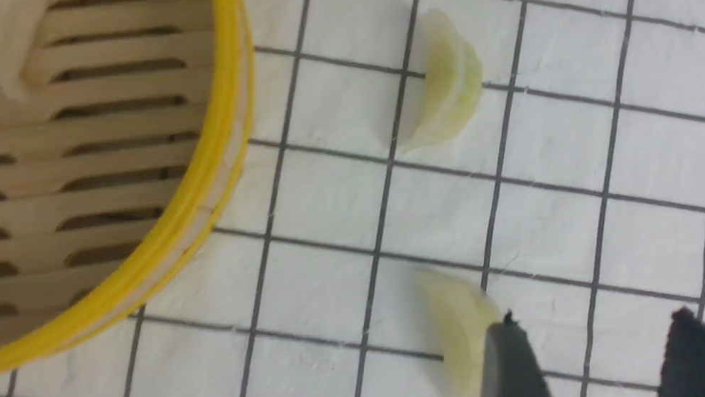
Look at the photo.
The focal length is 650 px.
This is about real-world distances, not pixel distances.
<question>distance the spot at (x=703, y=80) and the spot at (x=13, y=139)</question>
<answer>0.296 m</answer>
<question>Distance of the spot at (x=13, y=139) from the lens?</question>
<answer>0.256 m</answer>
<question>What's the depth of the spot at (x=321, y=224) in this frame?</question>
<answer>0.284 m</answer>
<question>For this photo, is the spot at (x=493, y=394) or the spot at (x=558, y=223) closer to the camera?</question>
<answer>the spot at (x=493, y=394)</answer>
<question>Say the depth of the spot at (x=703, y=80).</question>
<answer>0.298 m</answer>
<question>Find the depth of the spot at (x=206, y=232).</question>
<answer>0.275 m</answer>
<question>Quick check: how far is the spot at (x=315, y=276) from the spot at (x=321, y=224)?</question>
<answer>0.023 m</answer>
